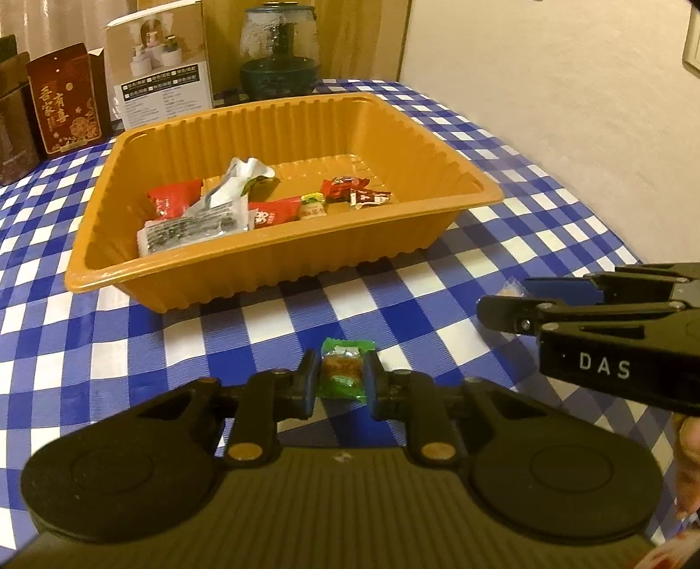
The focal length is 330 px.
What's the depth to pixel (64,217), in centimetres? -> about 24.2 centimetres
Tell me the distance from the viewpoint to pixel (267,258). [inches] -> about 7.0 inches
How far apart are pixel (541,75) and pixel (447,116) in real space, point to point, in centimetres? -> about 18.4 centimetres
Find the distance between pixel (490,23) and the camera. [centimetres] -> about 35.7 centimetres
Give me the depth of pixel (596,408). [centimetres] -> about 16.6 centimetres
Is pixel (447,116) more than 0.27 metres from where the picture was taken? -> yes
